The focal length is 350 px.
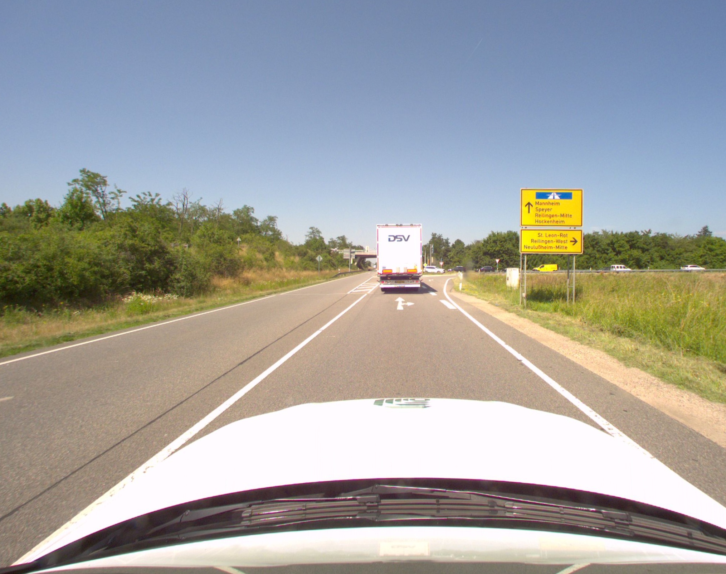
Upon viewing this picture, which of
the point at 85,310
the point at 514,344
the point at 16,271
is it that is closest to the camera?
the point at 514,344

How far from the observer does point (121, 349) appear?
7.45m

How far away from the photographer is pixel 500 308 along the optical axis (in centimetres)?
1273

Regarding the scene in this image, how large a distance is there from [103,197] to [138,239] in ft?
88.0

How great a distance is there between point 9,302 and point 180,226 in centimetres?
3897

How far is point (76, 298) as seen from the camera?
14.5m

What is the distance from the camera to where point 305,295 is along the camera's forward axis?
20.2 m

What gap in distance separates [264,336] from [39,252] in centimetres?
1059

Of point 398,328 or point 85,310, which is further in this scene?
point 85,310

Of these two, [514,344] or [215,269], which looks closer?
[514,344]

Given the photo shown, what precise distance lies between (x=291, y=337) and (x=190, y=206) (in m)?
52.3

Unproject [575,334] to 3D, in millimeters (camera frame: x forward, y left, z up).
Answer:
(7442, -4809, -1051)

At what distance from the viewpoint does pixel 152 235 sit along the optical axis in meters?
19.8

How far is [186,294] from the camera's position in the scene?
20055 millimetres

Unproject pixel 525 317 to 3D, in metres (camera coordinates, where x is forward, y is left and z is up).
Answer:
(10.14, -4.97, -0.91)

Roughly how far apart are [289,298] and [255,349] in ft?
38.8

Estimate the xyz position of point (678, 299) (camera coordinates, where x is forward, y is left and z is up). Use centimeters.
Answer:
(802, -799, -33)

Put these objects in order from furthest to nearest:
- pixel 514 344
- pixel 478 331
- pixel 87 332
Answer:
pixel 87 332, pixel 478 331, pixel 514 344

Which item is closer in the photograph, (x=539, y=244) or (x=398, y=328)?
(x=398, y=328)

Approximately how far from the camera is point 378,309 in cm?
1281

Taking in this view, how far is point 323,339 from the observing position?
7.53m

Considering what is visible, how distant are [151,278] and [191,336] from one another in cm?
1251

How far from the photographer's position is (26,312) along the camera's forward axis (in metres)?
12.1
